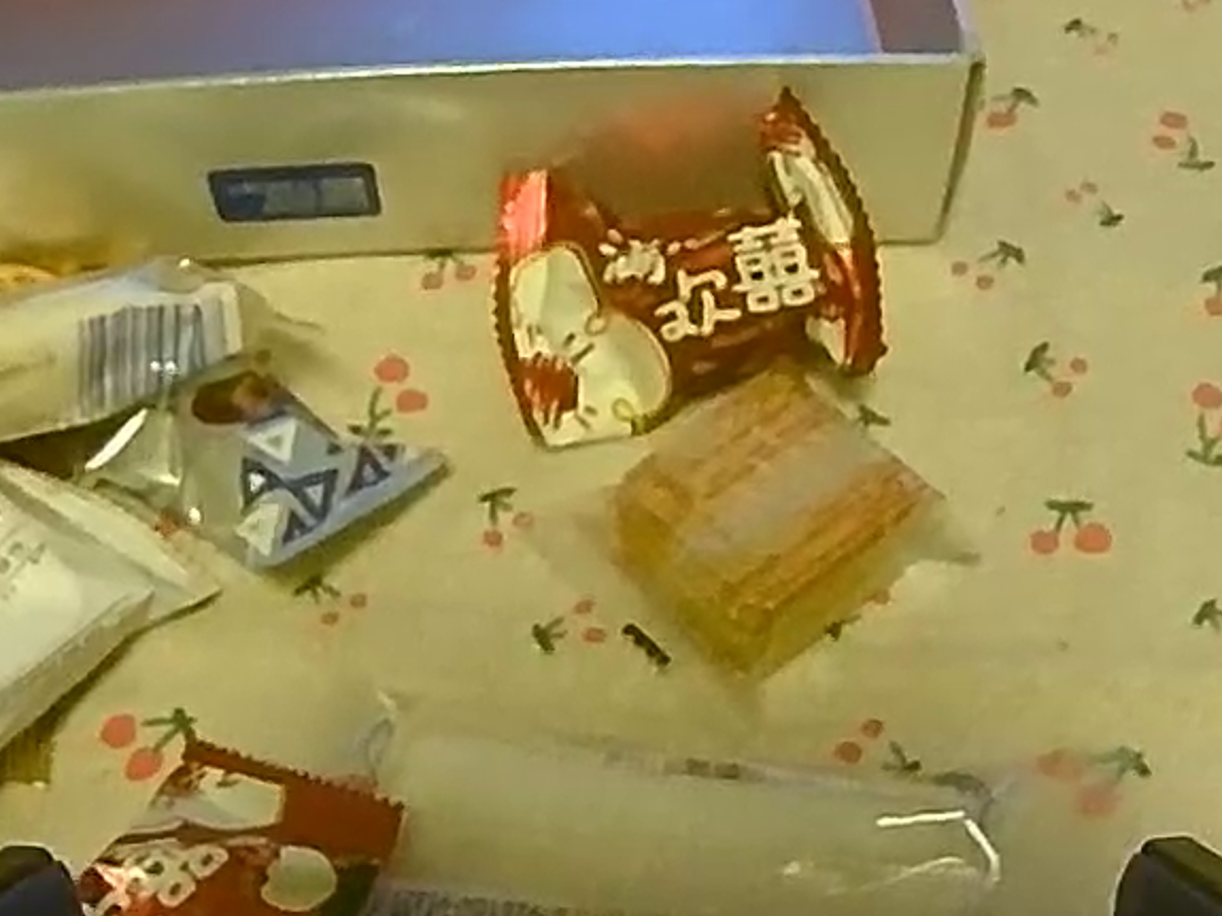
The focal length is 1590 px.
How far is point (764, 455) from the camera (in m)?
0.25
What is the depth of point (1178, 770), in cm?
24.0
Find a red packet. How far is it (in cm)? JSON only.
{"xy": [625, 317], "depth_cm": 27.3}
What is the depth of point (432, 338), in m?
0.30
